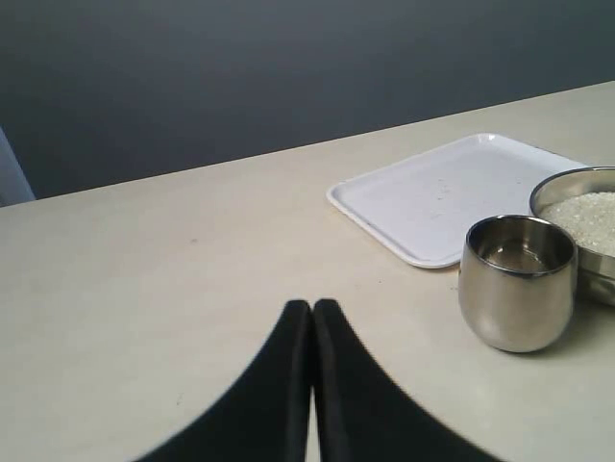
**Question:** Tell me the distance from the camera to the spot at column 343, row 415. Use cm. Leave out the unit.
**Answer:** 6.9

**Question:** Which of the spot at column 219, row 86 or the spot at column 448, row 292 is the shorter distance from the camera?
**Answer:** spot at column 448, row 292

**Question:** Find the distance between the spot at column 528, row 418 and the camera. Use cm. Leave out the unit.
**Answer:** 30.1

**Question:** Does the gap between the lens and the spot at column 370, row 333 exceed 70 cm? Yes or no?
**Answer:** No

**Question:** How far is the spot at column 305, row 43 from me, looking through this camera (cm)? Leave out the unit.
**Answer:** 86.4

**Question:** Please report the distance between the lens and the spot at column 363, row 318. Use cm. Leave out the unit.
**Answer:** 39.6

